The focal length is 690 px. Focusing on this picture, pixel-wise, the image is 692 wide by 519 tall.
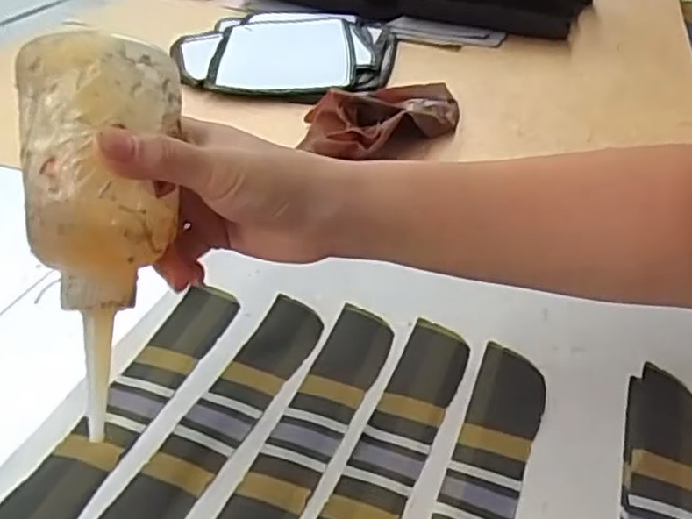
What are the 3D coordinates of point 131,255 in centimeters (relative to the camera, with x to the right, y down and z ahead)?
(-8.8, -0.2, 28.7)

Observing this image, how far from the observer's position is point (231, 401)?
374 mm

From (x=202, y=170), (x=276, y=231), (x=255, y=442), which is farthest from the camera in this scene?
(x=255, y=442)

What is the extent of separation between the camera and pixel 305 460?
1.130 feet

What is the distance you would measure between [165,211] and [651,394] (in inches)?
10.40

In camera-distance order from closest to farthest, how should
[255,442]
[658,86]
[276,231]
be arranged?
[276,231]
[255,442]
[658,86]

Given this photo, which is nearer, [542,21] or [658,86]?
[658,86]

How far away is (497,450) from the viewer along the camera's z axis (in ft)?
1.136

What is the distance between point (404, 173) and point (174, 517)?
189 millimetres

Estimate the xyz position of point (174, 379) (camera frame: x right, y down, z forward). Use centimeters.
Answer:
(-9.4, 6.5, 38.6)

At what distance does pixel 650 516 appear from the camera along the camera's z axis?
31.1 cm

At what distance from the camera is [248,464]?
0.343 metres

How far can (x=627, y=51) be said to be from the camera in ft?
2.733

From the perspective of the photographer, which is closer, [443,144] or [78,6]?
[443,144]

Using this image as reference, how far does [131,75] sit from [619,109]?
562 millimetres

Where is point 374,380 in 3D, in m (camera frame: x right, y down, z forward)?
(0.016, 0.067, 0.386)

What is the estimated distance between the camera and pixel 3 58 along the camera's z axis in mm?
751

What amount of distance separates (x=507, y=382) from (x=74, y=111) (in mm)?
255

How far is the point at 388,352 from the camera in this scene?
1.330 feet

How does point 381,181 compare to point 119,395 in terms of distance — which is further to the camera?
point 119,395

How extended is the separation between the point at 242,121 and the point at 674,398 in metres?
0.465

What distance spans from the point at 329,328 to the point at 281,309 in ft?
0.106

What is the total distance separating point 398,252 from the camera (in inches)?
13.34
